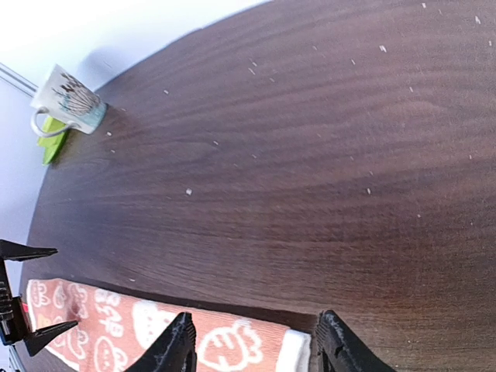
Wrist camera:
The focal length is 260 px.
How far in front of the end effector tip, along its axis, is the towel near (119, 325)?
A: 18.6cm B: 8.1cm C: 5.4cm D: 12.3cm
B: 8.1cm
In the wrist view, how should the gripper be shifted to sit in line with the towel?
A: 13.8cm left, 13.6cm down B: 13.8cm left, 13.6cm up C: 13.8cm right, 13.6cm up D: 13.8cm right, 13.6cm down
A: 13.8cm left, 13.6cm down
